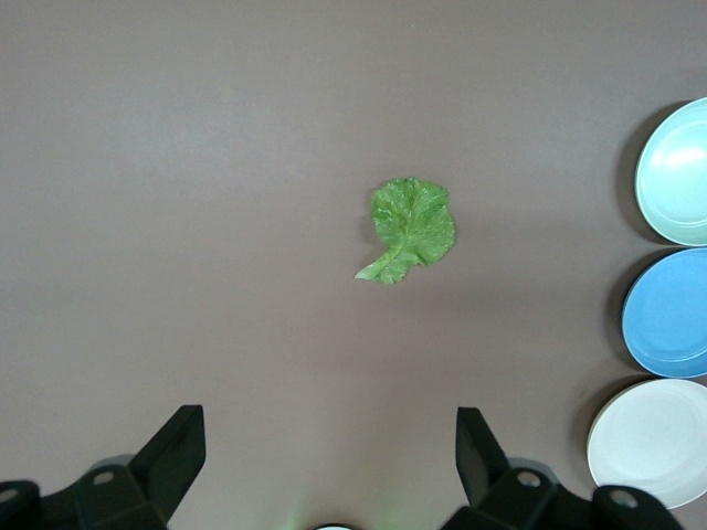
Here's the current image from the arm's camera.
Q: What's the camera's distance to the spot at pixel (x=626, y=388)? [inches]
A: I'd say 25.6 inches.
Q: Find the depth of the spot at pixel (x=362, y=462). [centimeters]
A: Somewhere near 69.1 centimeters.
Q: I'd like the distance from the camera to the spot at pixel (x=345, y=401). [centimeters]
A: It's about 66.7 centimeters away.
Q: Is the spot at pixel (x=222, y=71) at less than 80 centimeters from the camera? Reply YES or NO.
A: YES
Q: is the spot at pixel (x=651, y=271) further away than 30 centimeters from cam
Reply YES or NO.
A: YES
